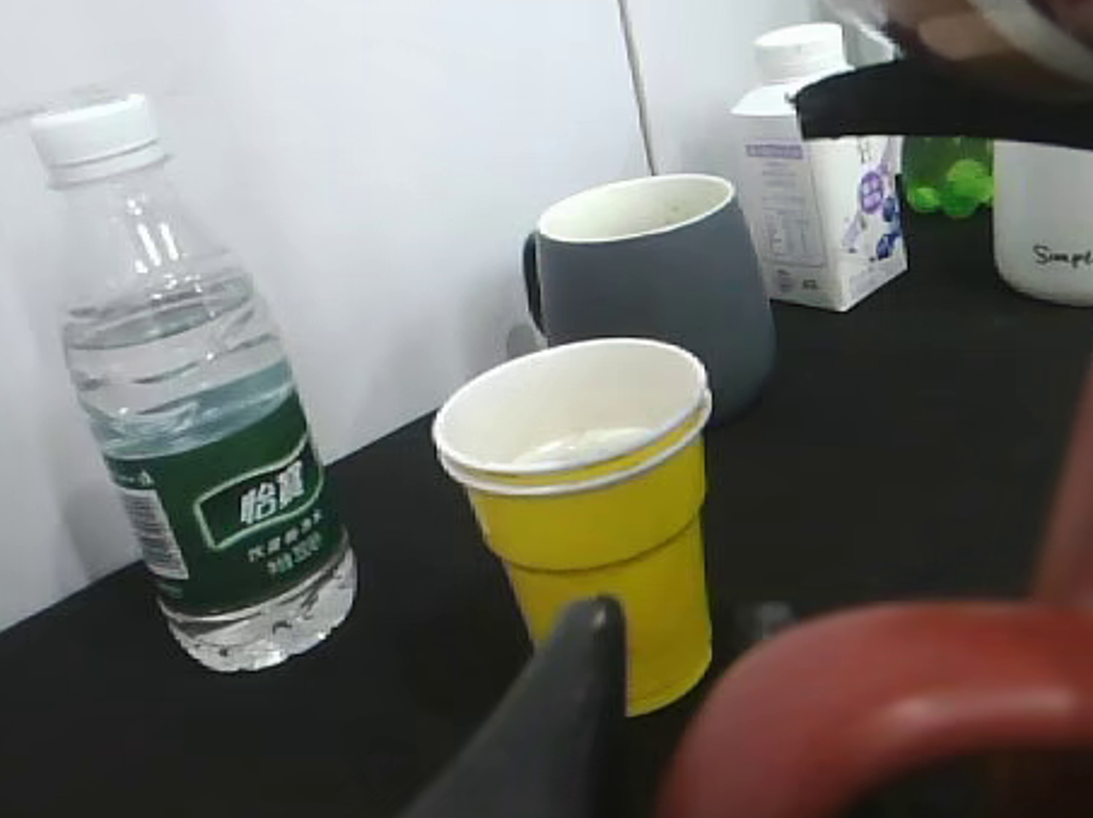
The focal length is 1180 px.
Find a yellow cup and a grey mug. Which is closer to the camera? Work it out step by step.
Yellow cup: at (587, 517), depth ≈ 28.7 cm
Grey mug: at (647, 273), depth ≈ 43.7 cm
Depths: 28.7 < 43.7
Closer: yellow cup
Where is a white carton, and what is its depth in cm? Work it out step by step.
Location: (816, 167)
Edges: (799, 24), (841, 311)
Size in the image = √((841 − 799)² + (311 − 24)²) = 290 px
Real size ≈ 13.2 cm
Depth = focal length × real size ÷ size in the image = 1180 × 13.2 ÷ 290 = 53.7 cm
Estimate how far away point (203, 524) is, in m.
0.346
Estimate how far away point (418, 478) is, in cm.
46.5
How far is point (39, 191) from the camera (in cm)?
40.5
